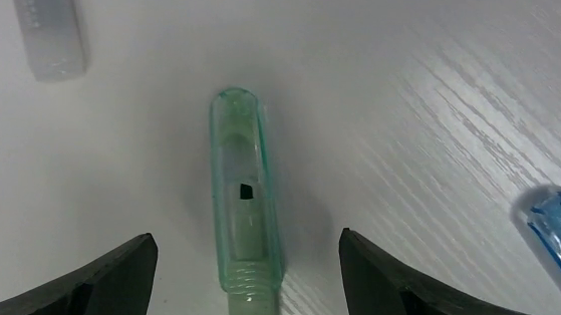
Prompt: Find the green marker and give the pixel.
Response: column 244, row 236

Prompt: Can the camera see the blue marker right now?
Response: Yep

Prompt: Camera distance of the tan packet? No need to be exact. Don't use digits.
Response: No tan packet in this image

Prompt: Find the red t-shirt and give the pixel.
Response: No red t-shirt in view

